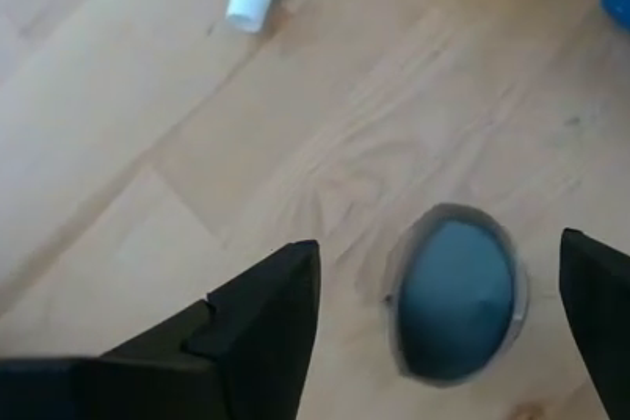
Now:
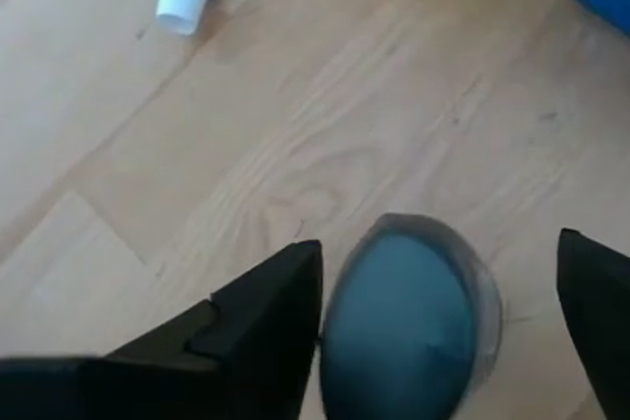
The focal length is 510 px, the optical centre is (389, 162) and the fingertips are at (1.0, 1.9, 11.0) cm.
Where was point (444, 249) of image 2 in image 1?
[488, 232]
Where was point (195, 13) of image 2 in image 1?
[260, 13]
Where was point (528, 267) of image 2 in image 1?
[547, 254]
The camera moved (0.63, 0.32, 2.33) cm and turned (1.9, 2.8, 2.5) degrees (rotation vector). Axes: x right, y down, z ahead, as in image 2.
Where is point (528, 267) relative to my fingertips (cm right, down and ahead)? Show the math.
Same point in image 1: (547, 254)
Lens distortion: small
With the camera's turn undone = (547, 254) rotated by (-1.9, -2.8, -2.5) degrees = (525, 264)
Disparity in x = 525 − 528 = -3 px, too small to triangulate
Estimated depth ≈ 16.6 cm
Right of the camera = (x − centre x) × depth ÷ focal length = (528 − 389) × 16.6 ÷ 510 = 4.5 cm
Down from the camera = (y − centre y) × depth ÷ focal length = (267 − 162) × 16.6 ÷ 510 = 3.4 cm
From the fingertips = (right, down, depth) − fingertips = (4.5, 3.4, 16.6) − (1.0, 1.9, 11.0) = (3.5, 1.5, 5.6) cm
Between the fingers? no
